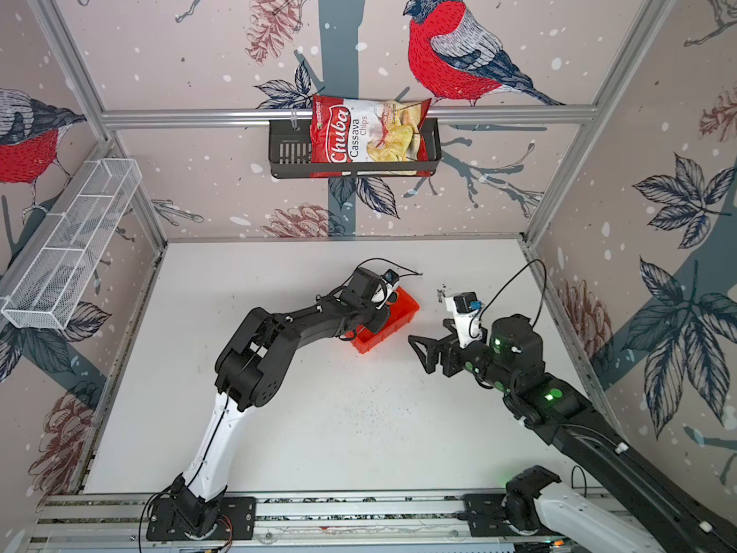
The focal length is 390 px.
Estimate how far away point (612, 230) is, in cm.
91.7
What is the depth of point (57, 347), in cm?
82.3
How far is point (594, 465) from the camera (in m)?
0.498
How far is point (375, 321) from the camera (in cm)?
92.8
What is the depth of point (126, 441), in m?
0.860
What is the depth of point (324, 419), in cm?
87.9
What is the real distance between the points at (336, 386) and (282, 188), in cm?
58.4
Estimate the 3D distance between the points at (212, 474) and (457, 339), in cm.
46.3
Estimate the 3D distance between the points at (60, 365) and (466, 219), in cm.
114.7
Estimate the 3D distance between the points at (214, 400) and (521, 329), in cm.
48.3
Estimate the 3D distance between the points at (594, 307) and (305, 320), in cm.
78.4
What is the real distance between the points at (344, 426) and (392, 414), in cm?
11.4
